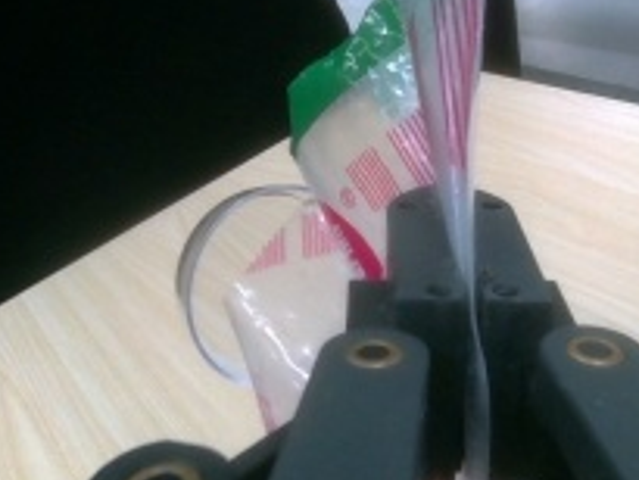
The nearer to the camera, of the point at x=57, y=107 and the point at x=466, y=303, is the point at x=466, y=303.
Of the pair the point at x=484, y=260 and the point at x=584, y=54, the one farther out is the point at x=584, y=54.
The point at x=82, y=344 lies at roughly 51.2 cm from the camera.
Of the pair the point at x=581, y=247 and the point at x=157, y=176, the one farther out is the point at x=157, y=176.
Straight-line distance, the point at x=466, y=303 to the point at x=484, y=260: 1.0 cm.
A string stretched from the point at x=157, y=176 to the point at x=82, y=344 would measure 79.3 cm.
